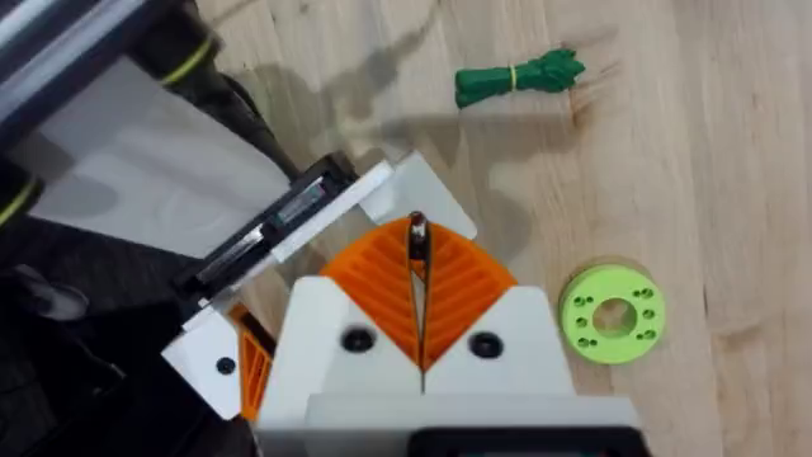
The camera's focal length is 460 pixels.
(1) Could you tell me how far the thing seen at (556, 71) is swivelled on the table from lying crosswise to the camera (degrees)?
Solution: 9 degrees
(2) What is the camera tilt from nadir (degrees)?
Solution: 13 degrees
